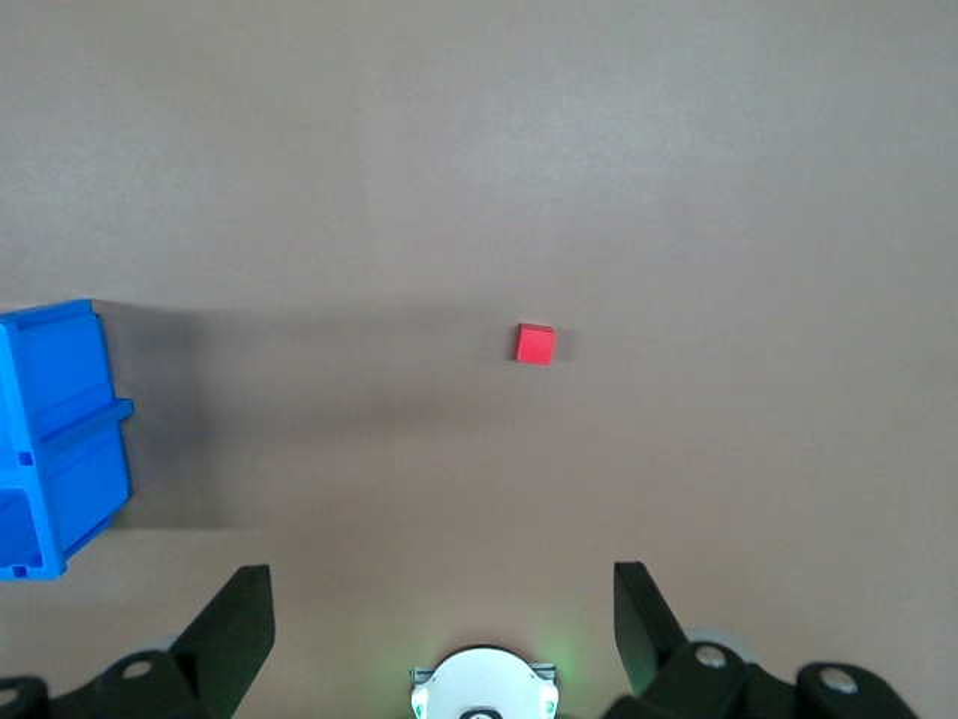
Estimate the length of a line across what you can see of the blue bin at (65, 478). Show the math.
Physical span ≈ 26.4 cm
Edge pixels: (66, 303), (66, 566)
Apparent span = 566 - 303 = 263 px
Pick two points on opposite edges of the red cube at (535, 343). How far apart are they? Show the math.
Physical span ≈ 3.9 cm
Edge pixels: (534, 362), (537, 325)
Apparent span = √((537 - 534)² + (362 - 325)²) = 37 px
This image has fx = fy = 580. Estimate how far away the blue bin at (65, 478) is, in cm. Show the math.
Depth = focal length · physical span / apparent span = 580 · 26.4 / 263 = 58.2 cm
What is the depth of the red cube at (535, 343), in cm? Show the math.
Depth = focal length · physical span / apparent span = 580 · 3.9 / 37 = 61.1 cm
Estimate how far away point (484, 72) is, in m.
0.57
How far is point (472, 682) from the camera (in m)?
0.69
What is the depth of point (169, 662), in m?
0.11
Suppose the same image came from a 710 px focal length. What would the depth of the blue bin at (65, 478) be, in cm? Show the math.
Depth = focal length · physical span / apparent span = 710 · 26.4 / 263 = 71.3 cm
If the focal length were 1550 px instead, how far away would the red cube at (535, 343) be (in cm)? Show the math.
Depth = focal length · physical span / apparent span = 1550 · 3.9 / 37 = 163.4 cm
